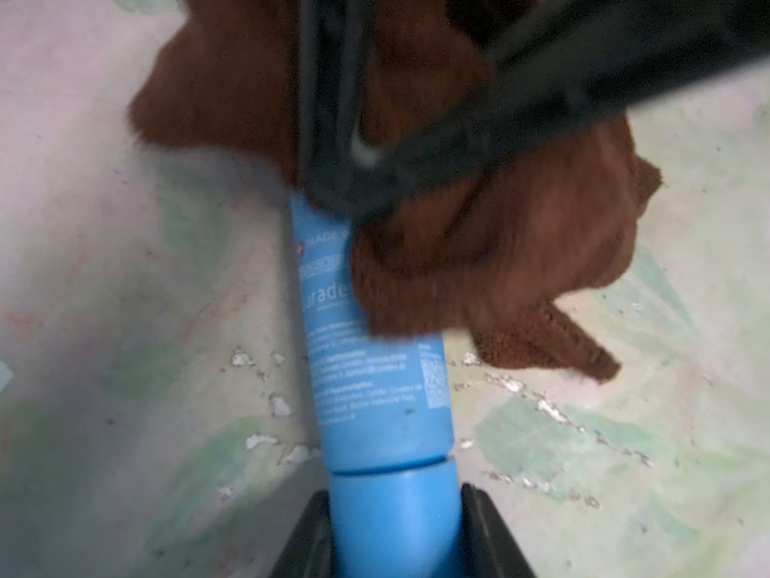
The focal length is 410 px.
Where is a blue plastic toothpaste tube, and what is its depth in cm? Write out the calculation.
Pixel: (381, 383)
Opposite edges: (314, 404), (448, 388)
Span in pixels = sqrt((448 - 314)^2 + (404 - 388)^2) = 135 px
True span: about 2.8 cm
Depth = focal length * true span / span in pixels = 410 * 2.8 / 135 = 8.5 cm
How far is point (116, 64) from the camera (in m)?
0.12
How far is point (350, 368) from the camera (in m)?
0.08
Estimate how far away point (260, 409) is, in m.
0.10
